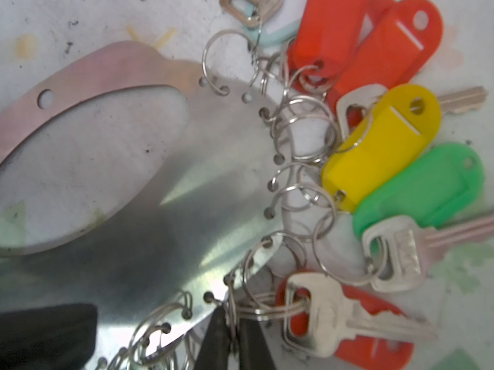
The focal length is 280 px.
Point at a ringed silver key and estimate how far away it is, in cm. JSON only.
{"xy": [340, 321], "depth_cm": 9.7}
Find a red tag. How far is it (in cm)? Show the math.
Position in the image: (324, 46)
Opposite edges: (306, 7), (361, 27)
Size in the image = √((361 − 306)² + (27 − 7)²) = 59 px
Actual size ≈ 2.2 cm
Depth = focal length × actual size / size in the image = 280 × 2.2 / 59 = 10.4 cm
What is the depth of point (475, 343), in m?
0.09
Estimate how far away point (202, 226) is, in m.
0.11
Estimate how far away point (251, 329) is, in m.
0.08
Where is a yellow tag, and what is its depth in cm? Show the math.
Position in the image: (404, 118)
Opposite edges: (357, 127), (405, 167)
Size in the image = √((405 − 357)² + (167 − 127)²) = 62 px
Actual size ≈ 2.1 cm
Depth = focal length × actual size / size in the image = 280 × 2.1 / 62 = 9.5 cm
